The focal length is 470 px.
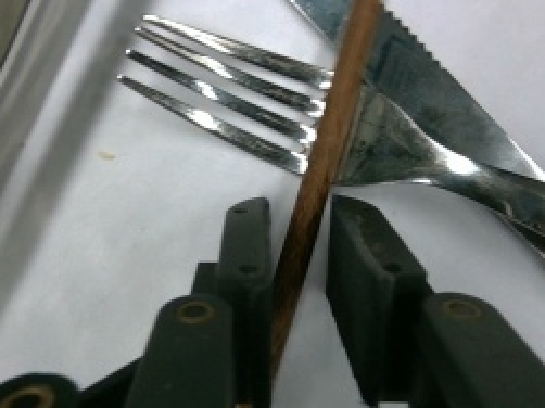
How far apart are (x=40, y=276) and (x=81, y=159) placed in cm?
3.0

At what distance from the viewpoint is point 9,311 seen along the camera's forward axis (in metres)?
0.111

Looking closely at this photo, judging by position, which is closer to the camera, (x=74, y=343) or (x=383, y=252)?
(x=383, y=252)

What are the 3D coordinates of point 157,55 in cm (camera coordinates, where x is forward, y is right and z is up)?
(10.7, -2.6, 3.4)

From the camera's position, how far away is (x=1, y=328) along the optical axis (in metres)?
0.111

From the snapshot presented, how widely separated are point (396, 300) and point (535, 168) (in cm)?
6.2

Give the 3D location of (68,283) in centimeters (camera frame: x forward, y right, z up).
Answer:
(11.0, -4.9, -1.9)

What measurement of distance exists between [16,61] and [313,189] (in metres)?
0.074

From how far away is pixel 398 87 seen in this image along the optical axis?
10.7 centimetres

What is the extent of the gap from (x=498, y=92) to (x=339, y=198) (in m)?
0.046

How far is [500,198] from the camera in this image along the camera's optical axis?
9.9 cm

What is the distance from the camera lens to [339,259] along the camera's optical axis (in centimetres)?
8.8

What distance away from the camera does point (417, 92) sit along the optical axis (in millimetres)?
107

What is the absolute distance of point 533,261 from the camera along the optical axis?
111 millimetres

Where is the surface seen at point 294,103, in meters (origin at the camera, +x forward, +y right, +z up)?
(0.107, 0.005, 0.023)

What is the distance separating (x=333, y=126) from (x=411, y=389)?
2.22 inches

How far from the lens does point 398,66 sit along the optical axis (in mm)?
107

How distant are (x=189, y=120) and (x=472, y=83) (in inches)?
2.57

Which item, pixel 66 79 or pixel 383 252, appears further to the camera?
pixel 66 79

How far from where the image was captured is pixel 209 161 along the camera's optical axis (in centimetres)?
10.9
